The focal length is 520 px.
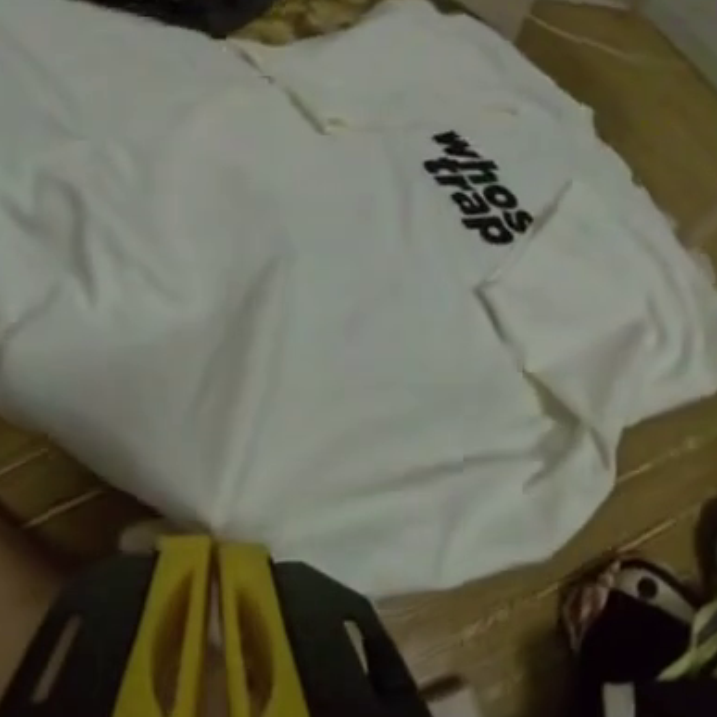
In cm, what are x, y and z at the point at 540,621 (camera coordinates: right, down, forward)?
(19.4, 24.3, 47.1)

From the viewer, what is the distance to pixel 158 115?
623 mm

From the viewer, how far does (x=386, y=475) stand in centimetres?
48.2

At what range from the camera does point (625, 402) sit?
51.9 centimetres

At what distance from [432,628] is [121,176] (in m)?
0.582

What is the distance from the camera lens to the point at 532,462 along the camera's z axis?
1.682ft

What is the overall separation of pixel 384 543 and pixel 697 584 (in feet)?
1.286

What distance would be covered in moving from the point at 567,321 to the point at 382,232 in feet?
0.720

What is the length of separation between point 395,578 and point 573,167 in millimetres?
586

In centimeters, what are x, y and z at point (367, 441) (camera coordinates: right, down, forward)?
(0.9, 7.6, 49.1)

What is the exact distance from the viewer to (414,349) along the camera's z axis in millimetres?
542

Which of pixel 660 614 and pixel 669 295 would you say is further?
pixel 669 295

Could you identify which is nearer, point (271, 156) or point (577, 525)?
point (577, 525)

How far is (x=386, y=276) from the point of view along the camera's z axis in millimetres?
573

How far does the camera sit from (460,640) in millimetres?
449

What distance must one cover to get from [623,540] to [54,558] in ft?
1.927

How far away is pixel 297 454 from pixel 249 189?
31.1 centimetres

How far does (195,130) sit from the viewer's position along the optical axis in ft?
2.044

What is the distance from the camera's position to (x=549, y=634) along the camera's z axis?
0.467m

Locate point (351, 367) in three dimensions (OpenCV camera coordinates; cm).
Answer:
(-0.7, 0.8, 52.1)

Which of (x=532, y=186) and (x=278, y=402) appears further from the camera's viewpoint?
(x=532, y=186)
